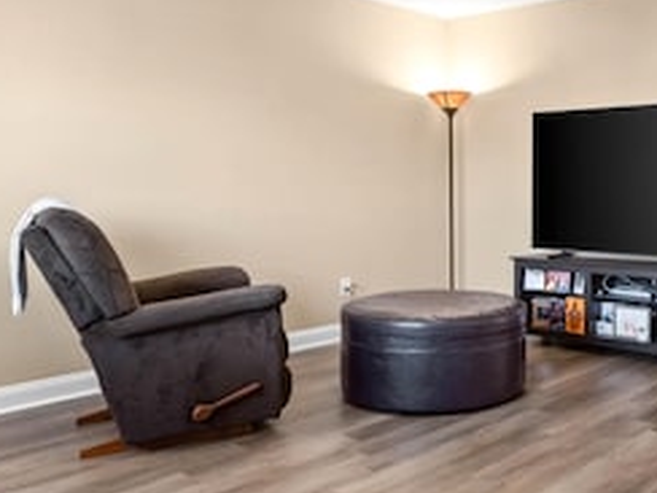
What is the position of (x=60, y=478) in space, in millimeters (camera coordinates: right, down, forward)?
(-926, 834, 3299)

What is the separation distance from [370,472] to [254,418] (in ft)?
2.26

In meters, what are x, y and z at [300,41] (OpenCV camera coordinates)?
(-0.15, -1.32, 5.14)

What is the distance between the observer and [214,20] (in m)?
4.76

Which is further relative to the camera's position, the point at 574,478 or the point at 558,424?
the point at 558,424

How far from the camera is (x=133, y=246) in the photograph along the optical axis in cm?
453

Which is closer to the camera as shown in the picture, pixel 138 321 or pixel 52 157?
pixel 138 321

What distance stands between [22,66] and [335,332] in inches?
95.3

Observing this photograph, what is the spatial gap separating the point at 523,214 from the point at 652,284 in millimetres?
1362

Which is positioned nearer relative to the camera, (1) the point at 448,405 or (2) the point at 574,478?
(2) the point at 574,478

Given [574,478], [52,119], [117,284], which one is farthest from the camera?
[52,119]

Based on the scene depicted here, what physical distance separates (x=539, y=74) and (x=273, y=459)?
3.39 m

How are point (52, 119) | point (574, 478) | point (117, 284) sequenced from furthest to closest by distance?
point (52, 119) > point (117, 284) > point (574, 478)

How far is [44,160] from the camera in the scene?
4269 mm

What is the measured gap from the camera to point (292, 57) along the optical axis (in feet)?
16.7

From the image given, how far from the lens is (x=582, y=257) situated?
498 cm

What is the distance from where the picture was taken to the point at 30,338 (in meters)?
4.30

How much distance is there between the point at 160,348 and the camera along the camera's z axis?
340 centimetres

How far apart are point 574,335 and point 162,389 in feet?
8.54

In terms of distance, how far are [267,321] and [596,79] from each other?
290 centimetres

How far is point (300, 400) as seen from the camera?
4123 millimetres

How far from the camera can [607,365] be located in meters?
4.44

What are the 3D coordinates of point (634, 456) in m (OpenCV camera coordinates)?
(1.21, 0.84, 2.99)
